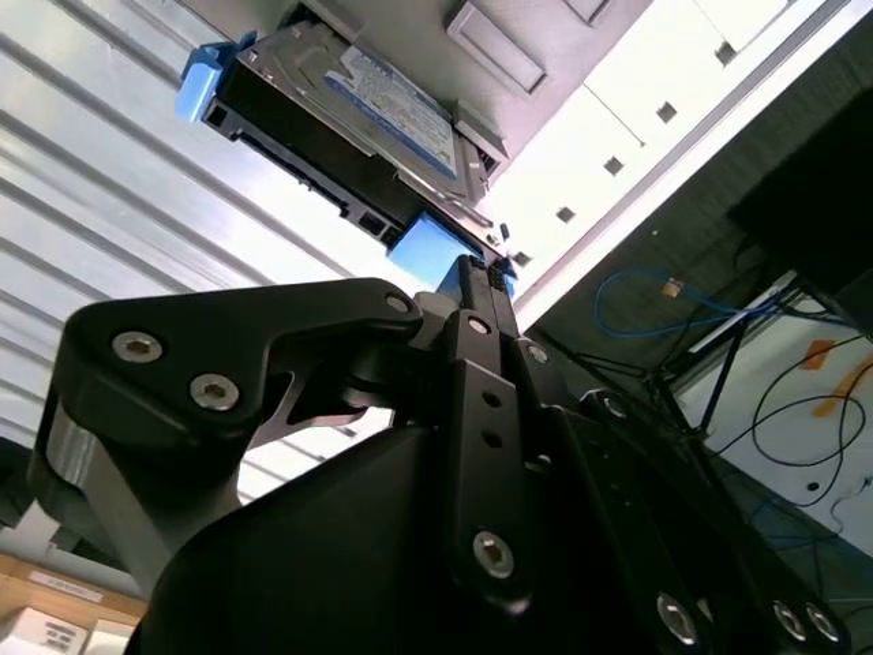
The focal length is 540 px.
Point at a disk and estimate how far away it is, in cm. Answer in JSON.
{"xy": [368, 101], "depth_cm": 19.6}
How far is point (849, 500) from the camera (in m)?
1.593
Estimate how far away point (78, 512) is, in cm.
8.1
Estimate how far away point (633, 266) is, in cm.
128.6
